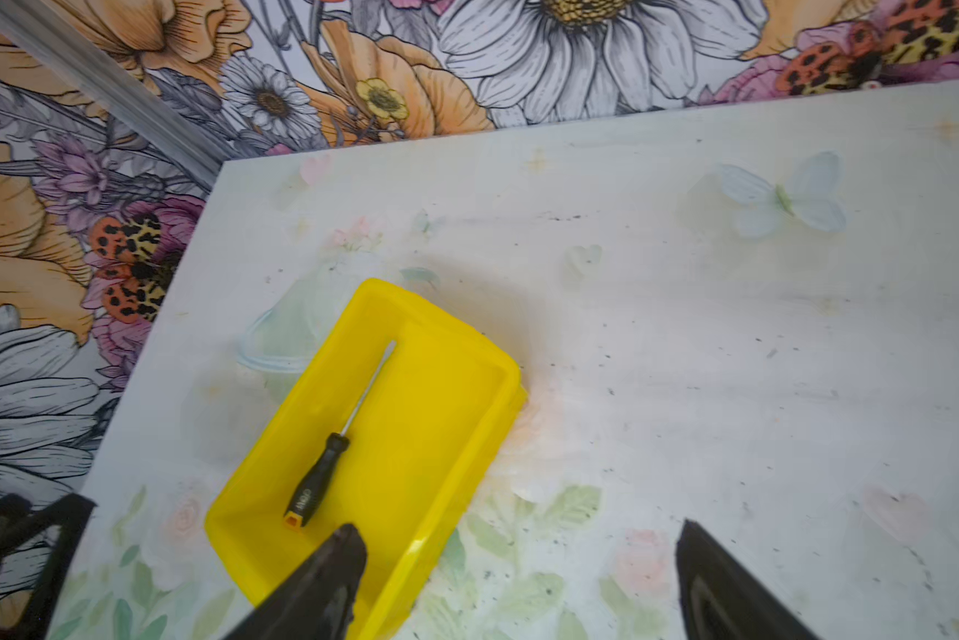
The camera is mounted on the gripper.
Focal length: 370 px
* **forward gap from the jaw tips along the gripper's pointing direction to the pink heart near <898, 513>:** 4 in.
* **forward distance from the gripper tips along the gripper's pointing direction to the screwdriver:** 7 in.
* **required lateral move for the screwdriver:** Left.
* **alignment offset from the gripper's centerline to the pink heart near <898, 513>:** Right 10 in, down 5 in.
